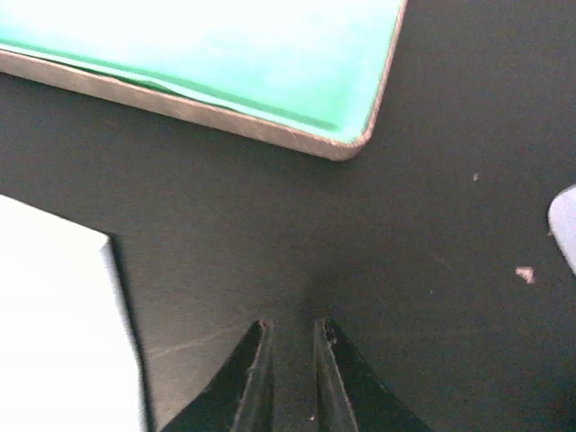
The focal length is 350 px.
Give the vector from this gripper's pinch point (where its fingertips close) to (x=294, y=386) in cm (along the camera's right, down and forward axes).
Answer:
(0.1, 2.2, 1.9)

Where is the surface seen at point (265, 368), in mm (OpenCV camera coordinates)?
(-4, 29, 68)

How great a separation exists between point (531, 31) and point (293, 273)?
12.8 cm

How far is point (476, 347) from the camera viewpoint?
0.376 ft

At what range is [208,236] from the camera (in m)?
0.12

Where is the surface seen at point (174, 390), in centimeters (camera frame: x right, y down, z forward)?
(-3.6, 5.7, 11.5)

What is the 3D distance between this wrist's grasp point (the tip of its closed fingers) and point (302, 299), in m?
0.02

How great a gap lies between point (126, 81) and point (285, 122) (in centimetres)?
5.4

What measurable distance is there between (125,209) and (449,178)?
0.12 metres

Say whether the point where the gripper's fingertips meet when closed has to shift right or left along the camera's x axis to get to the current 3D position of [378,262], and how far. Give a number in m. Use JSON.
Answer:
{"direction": "right", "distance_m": 0.029}

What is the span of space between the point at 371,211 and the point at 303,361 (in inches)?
2.17

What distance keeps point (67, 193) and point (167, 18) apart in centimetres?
7.7

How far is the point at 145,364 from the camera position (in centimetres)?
11.7

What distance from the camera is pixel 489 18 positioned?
5.27 inches

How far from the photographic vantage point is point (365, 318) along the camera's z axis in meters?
0.12

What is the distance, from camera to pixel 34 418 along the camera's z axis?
115mm

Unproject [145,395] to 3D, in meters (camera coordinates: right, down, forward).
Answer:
(-0.046, 0.059, 0.115)

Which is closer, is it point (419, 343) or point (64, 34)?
point (419, 343)

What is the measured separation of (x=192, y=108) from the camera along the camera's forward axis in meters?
0.12

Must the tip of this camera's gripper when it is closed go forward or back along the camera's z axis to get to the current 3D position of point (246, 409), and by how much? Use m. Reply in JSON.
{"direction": "back", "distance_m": 0.042}

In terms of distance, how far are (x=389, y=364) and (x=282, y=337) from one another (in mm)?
36

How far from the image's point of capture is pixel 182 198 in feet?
0.41

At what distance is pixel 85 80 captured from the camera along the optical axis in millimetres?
119
